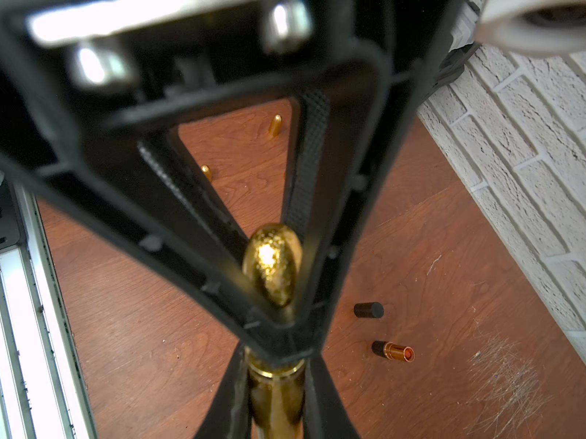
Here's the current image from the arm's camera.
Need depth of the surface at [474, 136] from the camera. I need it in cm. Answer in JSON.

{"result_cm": 52.4}

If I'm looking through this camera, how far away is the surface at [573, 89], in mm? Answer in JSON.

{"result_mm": 397}

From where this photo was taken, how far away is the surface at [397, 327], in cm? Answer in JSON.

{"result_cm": 39.5}

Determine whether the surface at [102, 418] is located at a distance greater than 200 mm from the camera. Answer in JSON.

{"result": true}

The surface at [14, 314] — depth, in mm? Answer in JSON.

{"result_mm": 263}

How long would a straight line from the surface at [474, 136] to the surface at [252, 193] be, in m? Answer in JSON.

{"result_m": 0.473}

